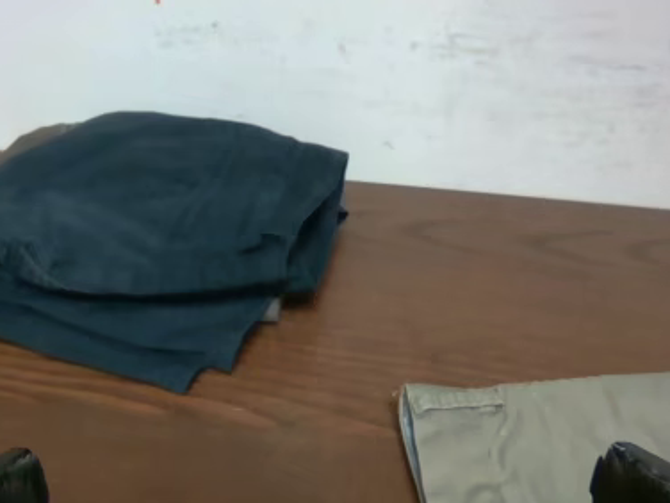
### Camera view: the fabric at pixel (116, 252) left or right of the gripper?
For the fabric at pixel (116, 252), it's left.

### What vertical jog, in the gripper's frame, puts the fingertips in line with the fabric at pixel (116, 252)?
Go 0.085 metres down.

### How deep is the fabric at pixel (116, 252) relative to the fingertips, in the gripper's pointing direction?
Something like 0.279 metres.

